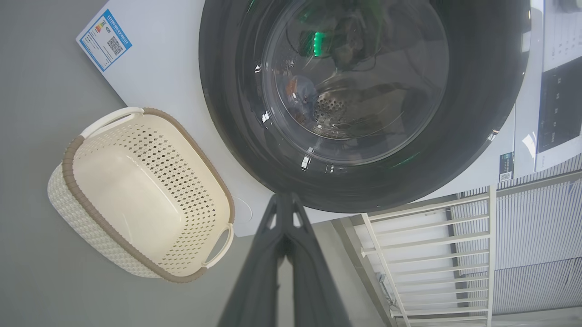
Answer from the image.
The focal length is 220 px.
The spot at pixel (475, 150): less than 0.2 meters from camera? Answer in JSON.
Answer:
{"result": false}
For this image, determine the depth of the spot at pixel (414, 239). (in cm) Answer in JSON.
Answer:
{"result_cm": 180.5}
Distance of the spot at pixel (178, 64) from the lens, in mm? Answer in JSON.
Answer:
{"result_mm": 401}
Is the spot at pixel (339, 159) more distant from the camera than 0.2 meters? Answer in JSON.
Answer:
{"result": true}
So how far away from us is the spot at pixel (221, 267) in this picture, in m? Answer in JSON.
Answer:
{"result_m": 0.625}
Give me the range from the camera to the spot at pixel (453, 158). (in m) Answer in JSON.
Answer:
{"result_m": 0.373}
